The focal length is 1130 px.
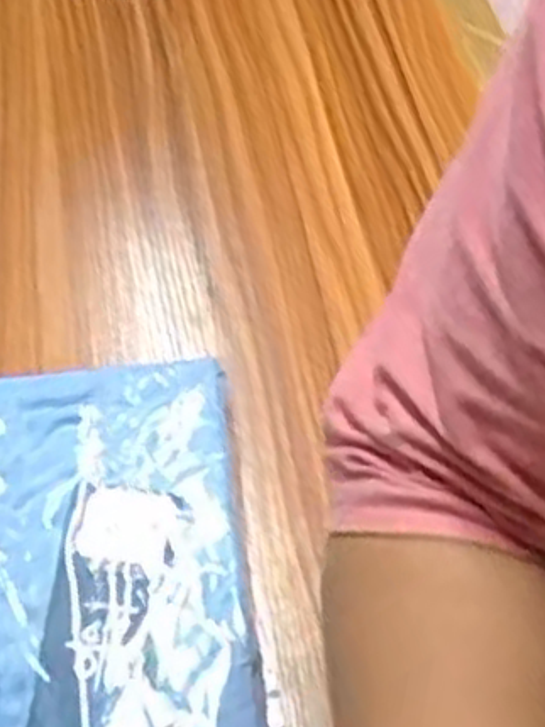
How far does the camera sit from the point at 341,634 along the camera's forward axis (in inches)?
12.30

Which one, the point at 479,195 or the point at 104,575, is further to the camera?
the point at 104,575

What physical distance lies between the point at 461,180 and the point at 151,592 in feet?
0.79

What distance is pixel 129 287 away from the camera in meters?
0.61

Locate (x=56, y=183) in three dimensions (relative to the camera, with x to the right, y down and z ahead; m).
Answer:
(-0.126, -0.105, 0.662)

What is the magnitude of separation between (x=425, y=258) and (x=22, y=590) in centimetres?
24.7

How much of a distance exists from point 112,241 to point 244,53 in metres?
0.19

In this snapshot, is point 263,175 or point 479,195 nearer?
point 479,195

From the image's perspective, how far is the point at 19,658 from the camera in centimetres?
46.1

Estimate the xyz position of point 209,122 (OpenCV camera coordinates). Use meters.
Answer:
(-0.040, -0.151, 0.702)

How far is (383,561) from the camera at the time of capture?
312mm

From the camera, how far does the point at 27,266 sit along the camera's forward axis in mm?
620

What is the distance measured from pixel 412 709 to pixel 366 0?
591 mm

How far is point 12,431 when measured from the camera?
52.3 centimetres

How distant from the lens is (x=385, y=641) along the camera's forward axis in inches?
11.73

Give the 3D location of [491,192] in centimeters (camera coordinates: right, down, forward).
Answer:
(5.7, -4.4, 28.7)

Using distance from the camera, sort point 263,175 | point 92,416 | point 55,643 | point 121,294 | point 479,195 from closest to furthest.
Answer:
1. point 479,195
2. point 55,643
3. point 92,416
4. point 121,294
5. point 263,175

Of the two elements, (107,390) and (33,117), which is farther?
(33,117)

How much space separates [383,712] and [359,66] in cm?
52.9

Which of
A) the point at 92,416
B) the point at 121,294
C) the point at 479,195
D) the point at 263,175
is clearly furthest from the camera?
the point at 263,175

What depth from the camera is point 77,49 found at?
722 millimetres

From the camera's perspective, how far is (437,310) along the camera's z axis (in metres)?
0.30

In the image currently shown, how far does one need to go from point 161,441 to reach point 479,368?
254 mm
